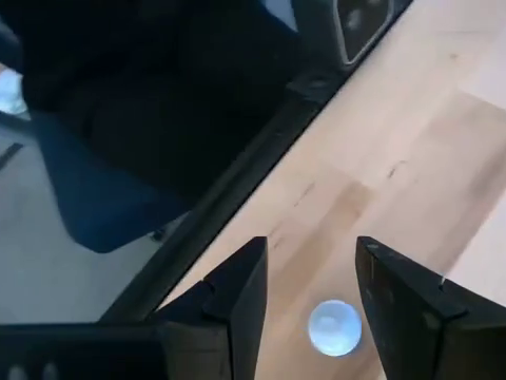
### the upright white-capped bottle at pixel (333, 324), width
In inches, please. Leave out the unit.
0.9

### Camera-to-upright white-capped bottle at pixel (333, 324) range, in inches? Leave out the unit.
5.7

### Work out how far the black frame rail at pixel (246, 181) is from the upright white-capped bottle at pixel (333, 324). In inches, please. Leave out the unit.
3.2

